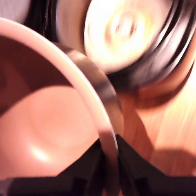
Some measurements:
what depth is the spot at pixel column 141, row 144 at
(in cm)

38.9 centimetres

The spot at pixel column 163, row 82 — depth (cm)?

36.9 centimetres

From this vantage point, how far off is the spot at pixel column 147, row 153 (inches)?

15.1 inches

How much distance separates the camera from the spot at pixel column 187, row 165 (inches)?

13.9 inches

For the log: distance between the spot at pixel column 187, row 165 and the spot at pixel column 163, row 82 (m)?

0.165 metres

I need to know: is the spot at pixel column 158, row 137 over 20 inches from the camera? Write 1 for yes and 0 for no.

0

